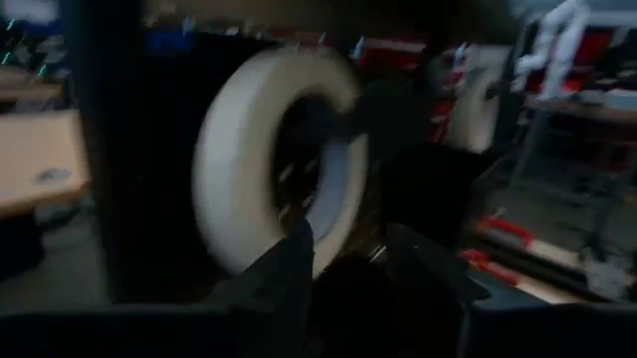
Quick one: the point at 526,67 or the point at 585,197, which is farther out from the camera? The point at 585,197
Quick one: the point at 591,31 or the point at 520,179, which is farther out from the camera? The point at 591,31
Quick one: the point at 606,281 or the point at 561,104, which is farther out from the camera? The point at 561,104
How much distance separates the camera from the point at 596,17? Round it. 356 cm
